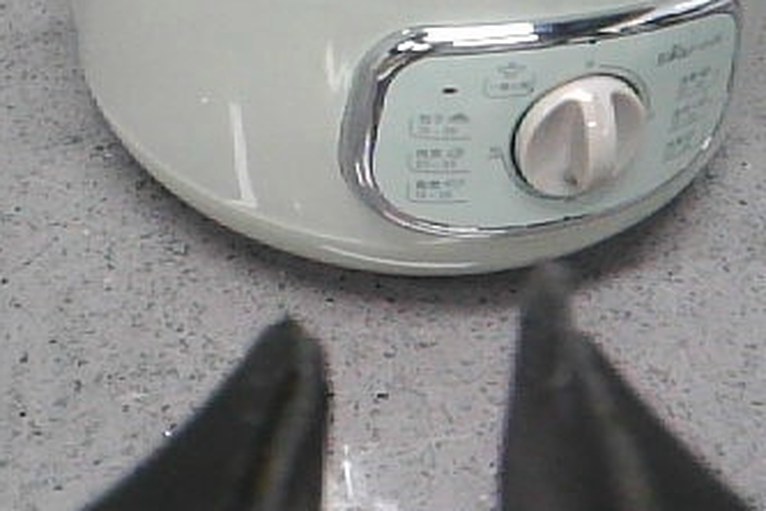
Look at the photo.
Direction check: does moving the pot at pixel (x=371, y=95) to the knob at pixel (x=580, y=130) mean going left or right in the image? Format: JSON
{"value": "right"}
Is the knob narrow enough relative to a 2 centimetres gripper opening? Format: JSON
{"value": false}
